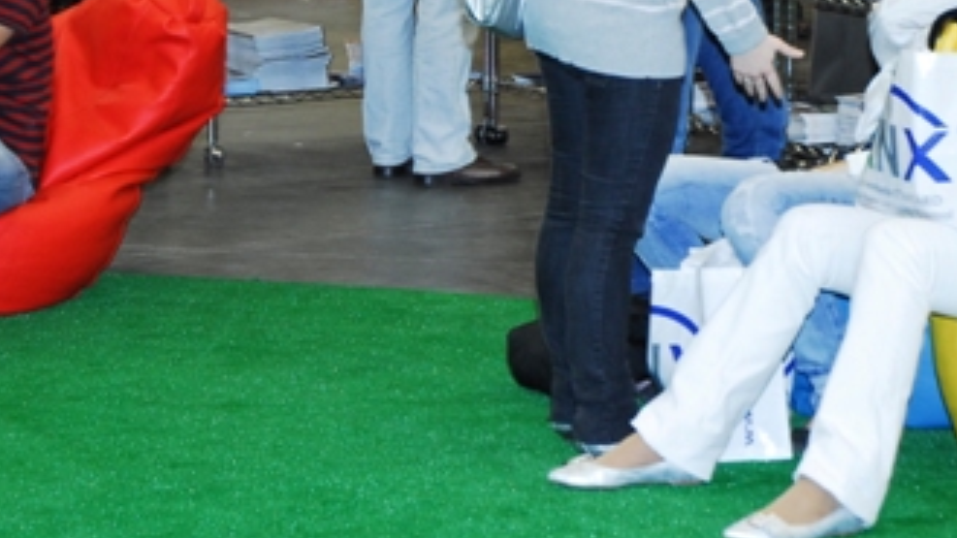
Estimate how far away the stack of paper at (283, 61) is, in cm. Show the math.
Opposite edges: (226, 56), (329, 56)
True size: about 27.7 cm
Size in the image = 329 - 226 = 103 px
Focal length: about 2750 px
Depth = focal length * true size / size in the image = 2750 * 27.7 / 103 = 739.6 cm
